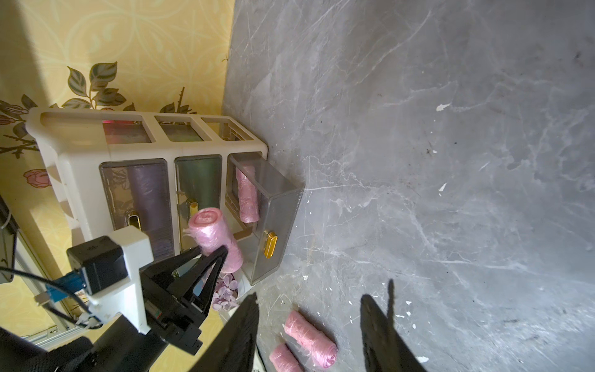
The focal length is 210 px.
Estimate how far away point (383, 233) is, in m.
0.248
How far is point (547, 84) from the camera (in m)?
0.141
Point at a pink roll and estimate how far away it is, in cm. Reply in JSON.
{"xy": [211, 234], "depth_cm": 24.8}
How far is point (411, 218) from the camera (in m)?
0.221
